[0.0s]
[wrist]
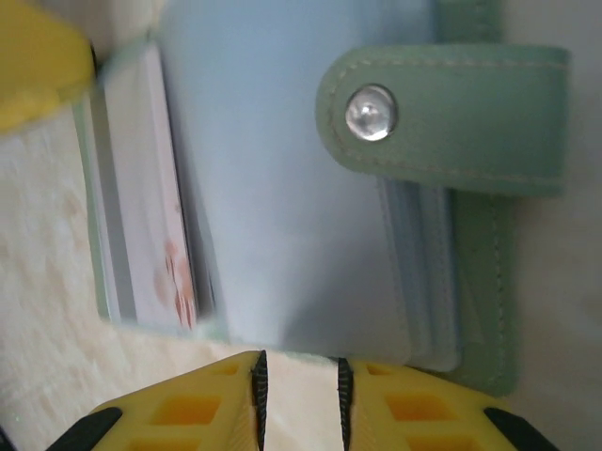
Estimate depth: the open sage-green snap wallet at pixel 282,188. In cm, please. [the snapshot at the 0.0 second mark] 8.8
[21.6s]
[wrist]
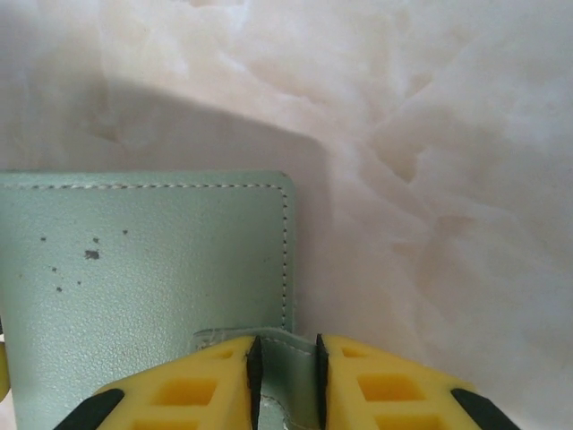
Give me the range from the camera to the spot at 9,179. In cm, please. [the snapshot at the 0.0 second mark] 22.1
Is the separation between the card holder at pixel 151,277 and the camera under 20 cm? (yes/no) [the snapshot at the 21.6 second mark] yes
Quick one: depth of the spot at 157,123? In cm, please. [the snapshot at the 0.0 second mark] 11.2
